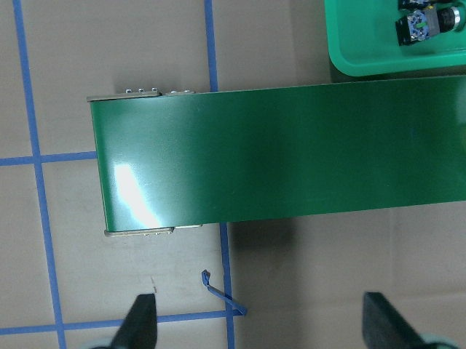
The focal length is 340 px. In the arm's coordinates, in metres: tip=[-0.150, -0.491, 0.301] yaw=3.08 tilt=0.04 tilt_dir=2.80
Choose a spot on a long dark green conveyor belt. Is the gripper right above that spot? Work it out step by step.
Long dark green conveyor belt: at (277, 153)
Going straight down, the gripper lands at: (237, 202)
Gap right in the image ~ 0.047 m
Gap up in the image ~ 0.056 m
Image right, in the arm's axes = (cos(yaw), sin(yaw)) = (cos(3.08), sin(3.08)) = (-0.998, 0.062)
Image up, in the arm's axes = (-sin(yaw), cos(yaw)) = (-0.062, -0.998)
Move = gap right * image right + gap up * image up = 0.047 * (-0.998, 0.062) + 0.056 * (-0.062, -0.998) = (-0.050, -0.053) m
New position = tip + move = (-0.150, -0.491) + (-0.050, -0.053) = (-0.200, -0.544) m
Length of the move = sqrt((-0.050)**2 + (-0.053)**2) = 0.073 m
Lined up (within 0.02 m)? 0.073 >= 0.02, so no
